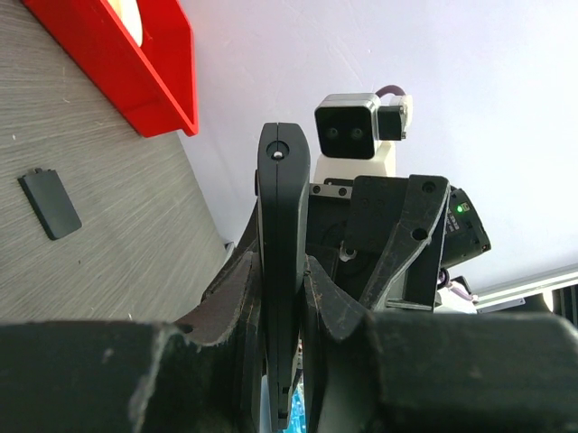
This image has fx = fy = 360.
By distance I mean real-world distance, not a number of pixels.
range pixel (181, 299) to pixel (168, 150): 251 millimetres
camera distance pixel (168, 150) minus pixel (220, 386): 530 millimetres
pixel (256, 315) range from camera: 85 millimetres
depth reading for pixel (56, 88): 353 millimetres
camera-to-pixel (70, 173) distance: 338 millimetres
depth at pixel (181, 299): 482 millimetres
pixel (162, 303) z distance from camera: 430 millimetres
